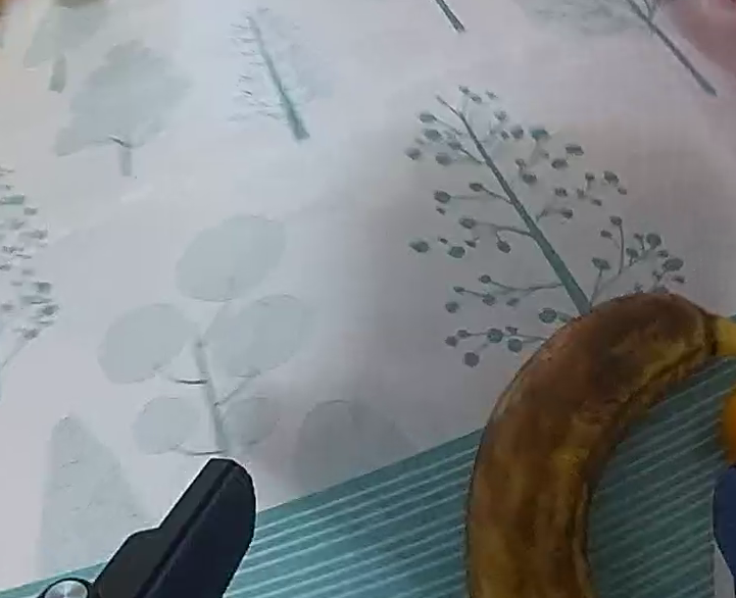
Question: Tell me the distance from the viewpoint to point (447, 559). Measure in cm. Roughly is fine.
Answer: about 17 cm

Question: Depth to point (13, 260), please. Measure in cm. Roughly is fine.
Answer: about 25 cm

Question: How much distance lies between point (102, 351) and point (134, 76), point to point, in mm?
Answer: about 145 mm

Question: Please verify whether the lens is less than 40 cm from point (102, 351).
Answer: yes

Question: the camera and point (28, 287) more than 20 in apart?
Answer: no

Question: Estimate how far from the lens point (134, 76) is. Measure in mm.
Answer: about 286 mm

